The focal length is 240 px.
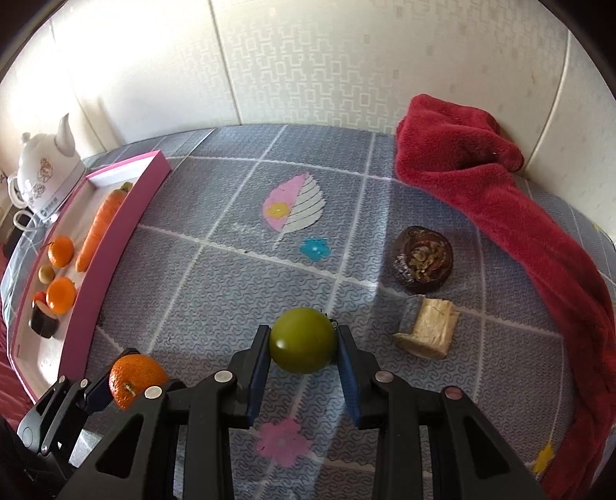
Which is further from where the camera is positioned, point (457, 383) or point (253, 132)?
point (253, 132)

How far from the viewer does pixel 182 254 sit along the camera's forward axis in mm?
168

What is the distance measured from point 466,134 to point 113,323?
314 millimetres

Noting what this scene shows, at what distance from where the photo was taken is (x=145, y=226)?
0.191 meters

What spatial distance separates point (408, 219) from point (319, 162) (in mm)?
100

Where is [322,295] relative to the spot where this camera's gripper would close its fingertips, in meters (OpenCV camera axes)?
(0.011, -0.020, 0.013)

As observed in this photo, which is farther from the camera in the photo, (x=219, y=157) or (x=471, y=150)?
(x=219, y=157)

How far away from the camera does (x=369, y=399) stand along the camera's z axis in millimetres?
70

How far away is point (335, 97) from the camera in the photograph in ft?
0.700

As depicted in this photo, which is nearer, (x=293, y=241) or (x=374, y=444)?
(x=374, y=444)

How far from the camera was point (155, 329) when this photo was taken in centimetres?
13.9

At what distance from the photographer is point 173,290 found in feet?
0.503

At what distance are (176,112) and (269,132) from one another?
174 mm

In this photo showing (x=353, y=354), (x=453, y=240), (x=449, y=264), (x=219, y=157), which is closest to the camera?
(x=353, y=354)

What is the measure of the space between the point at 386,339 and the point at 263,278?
8.4cm

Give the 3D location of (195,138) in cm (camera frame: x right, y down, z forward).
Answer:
(-14.7, -17.8, 26.3)

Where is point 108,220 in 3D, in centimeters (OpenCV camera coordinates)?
(-19.9, -5.0, 17.9)

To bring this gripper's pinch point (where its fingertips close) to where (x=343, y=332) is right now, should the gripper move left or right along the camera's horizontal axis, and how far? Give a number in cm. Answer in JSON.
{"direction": "right", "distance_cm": 1.8}

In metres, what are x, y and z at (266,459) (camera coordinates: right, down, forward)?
(-0.020, 0.104, 0.097)

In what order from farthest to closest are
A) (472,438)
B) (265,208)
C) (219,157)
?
(219,157)
(265,208)
(472,438)

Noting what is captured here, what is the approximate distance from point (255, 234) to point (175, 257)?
0.067m

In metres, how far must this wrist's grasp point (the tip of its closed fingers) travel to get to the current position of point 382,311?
0.047

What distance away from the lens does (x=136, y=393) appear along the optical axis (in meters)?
0.089

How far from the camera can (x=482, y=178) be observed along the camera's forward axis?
0.126 m

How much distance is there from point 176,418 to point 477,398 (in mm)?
157

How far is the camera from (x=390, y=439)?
1.96 inches

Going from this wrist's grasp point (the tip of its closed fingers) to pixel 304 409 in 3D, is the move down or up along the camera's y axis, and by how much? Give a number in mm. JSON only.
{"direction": "down", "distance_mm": 39}
